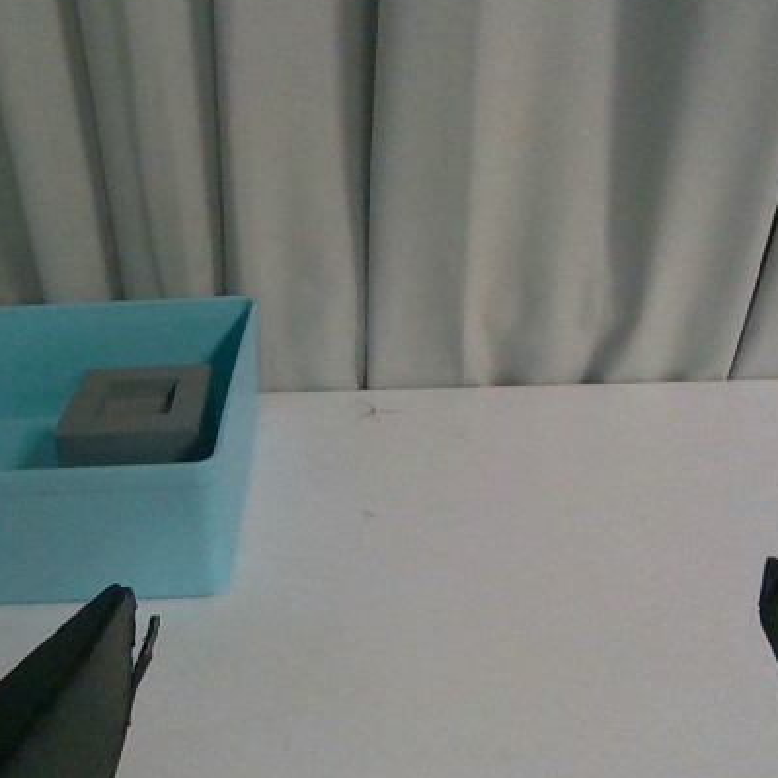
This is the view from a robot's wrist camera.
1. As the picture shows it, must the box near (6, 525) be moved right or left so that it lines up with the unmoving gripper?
Right.
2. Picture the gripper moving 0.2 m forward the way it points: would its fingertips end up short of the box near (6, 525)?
Yes.
